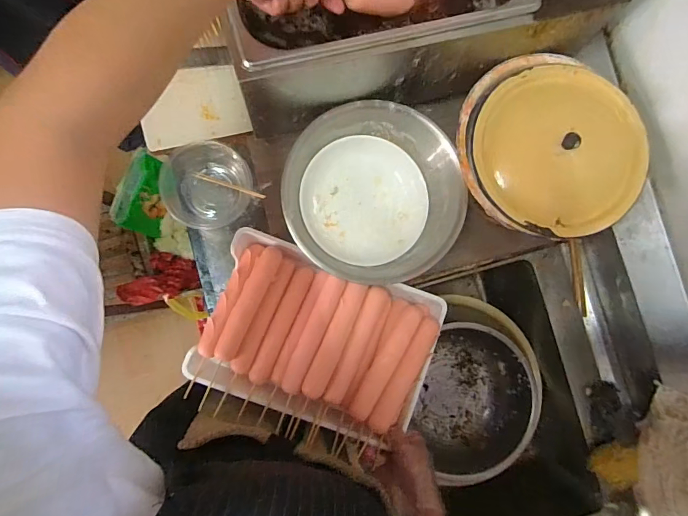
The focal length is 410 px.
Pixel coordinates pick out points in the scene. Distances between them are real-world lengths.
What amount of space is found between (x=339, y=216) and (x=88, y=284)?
1.276 ft

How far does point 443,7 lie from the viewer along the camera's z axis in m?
0.483

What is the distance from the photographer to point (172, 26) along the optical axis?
0.277 meters

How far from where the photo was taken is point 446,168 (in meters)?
0.528

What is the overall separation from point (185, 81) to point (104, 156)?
0.357 m

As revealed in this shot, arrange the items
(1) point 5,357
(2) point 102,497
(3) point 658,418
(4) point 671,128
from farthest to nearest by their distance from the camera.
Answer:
(4) point 671,128 → (3) point 658,418 → (2) point 102,497 → (1) point 5,357

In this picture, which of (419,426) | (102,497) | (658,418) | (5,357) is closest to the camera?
(5,357)

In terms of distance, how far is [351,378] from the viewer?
20.20 inches

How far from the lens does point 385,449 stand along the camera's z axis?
51.2 centimetres

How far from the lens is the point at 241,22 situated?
0.402 m

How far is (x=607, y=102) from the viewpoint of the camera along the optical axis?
1.613 feet

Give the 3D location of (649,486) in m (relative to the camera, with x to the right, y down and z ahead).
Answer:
(0.287, 0.214, 0.385)

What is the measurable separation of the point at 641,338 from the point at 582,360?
94 mm

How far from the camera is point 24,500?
14.1 cm

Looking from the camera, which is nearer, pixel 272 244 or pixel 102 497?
pixel 102 497

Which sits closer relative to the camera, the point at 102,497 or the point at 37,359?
the point at 37,359

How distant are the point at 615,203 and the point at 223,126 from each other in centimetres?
51.2

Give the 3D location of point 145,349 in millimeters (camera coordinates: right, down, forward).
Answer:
(-665, 307, 1373)

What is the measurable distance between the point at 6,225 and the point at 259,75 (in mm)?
290

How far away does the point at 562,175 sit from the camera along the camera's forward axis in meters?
0.493

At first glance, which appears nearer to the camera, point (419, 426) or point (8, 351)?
point (8, 351)

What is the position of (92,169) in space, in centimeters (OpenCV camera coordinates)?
(-15.4, -5.4, 25.1)

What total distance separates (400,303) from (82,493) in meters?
0.432
